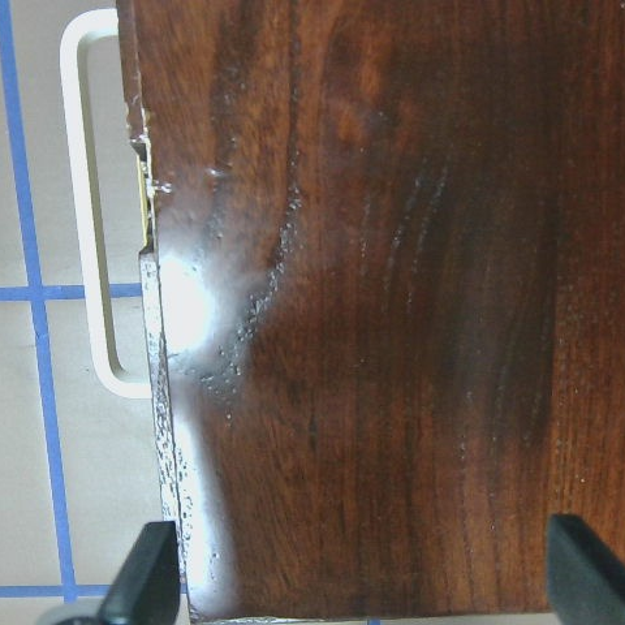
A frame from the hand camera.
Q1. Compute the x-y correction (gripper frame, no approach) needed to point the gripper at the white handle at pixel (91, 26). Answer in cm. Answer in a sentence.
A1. It's 10.3 cm to the left and 16.5 cm up in the gripper's frame.

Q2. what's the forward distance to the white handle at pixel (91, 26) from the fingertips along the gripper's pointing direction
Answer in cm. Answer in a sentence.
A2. Along where the gripper points, the separation between its tips and the white handle at pixel (91, 26) is 10.6 cm.

